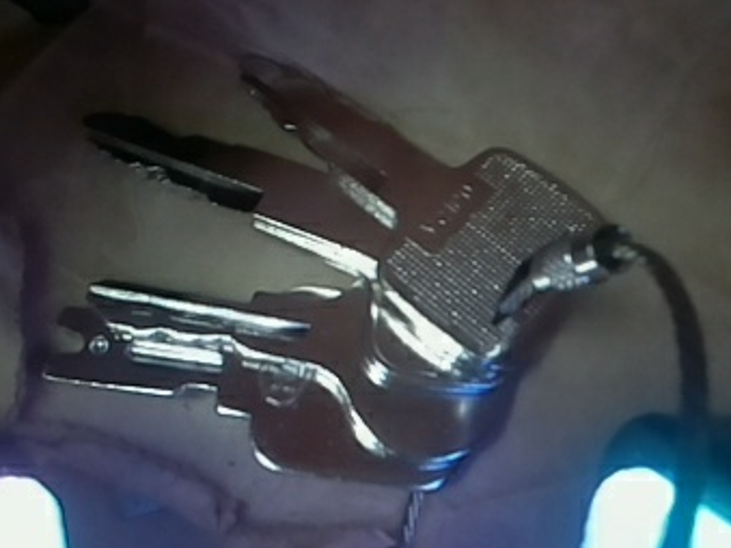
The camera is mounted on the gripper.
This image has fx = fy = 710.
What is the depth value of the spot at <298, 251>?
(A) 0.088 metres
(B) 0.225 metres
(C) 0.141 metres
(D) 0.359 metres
A
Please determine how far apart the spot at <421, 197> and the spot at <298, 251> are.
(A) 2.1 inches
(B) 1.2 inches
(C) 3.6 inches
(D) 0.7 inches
D
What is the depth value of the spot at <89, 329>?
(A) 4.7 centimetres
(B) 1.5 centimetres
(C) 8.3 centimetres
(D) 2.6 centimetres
C
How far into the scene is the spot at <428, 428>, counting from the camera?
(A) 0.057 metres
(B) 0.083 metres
B
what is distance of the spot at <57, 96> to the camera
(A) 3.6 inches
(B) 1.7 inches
A
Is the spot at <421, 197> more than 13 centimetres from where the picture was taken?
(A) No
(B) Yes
A
